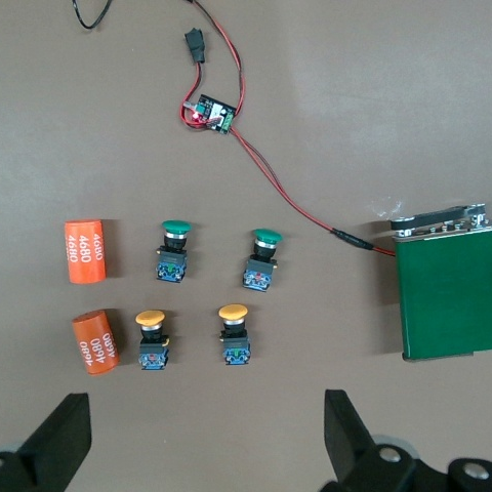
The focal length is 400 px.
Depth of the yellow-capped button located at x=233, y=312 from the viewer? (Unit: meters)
0.534 m
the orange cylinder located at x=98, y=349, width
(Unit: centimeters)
4.3 cm
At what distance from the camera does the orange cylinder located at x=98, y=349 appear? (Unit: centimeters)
53.6 cm
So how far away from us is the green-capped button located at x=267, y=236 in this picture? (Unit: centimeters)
51.0 cm
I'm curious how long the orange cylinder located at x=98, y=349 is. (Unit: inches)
3.4 in
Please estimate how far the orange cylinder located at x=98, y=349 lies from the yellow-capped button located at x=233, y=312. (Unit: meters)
0.189 m
